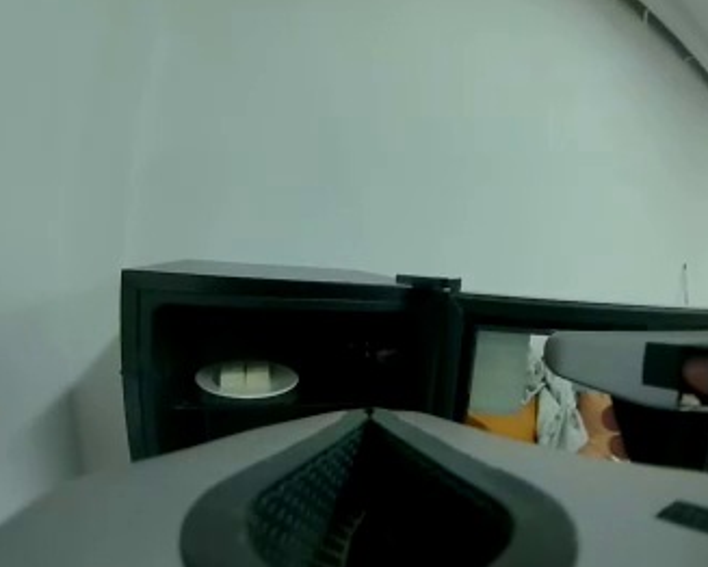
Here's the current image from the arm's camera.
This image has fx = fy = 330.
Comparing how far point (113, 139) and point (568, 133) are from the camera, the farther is point (568, 133).
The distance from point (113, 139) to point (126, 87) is 5 inches.
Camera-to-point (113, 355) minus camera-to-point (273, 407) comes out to 9 inches.
